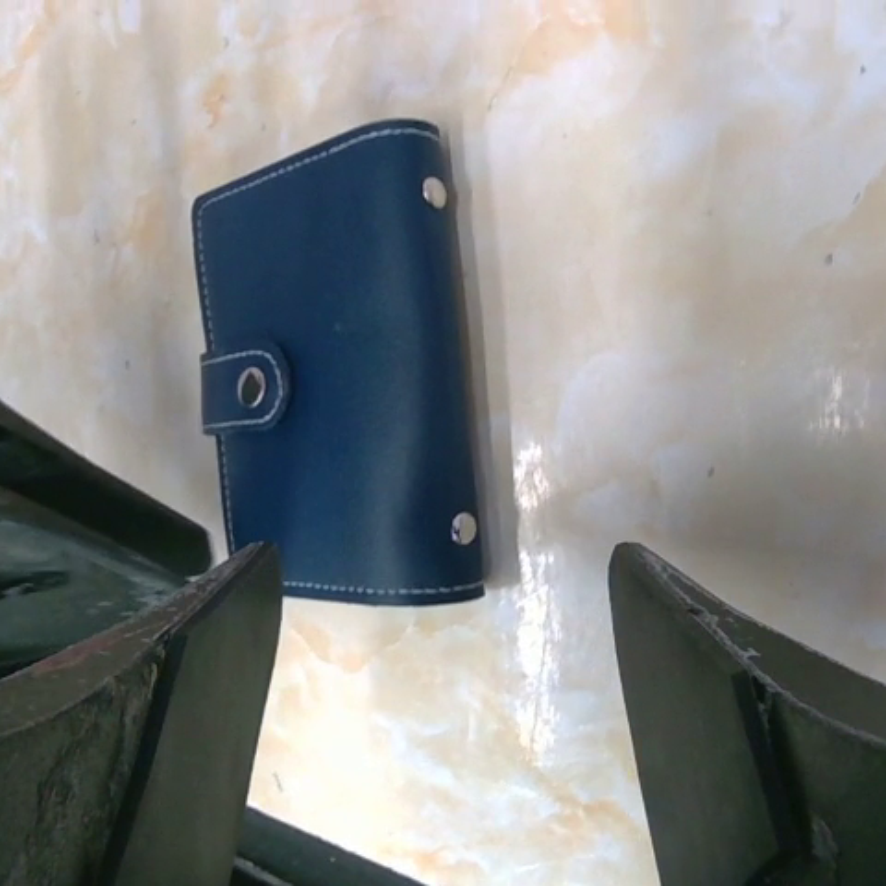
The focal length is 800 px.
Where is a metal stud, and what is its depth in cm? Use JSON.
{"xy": [434, 192], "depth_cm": 17.2}
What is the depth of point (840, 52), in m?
0.13
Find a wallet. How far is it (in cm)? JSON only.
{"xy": [325, 259], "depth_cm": 18.1}
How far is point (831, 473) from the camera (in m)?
0.14
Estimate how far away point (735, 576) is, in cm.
14.9
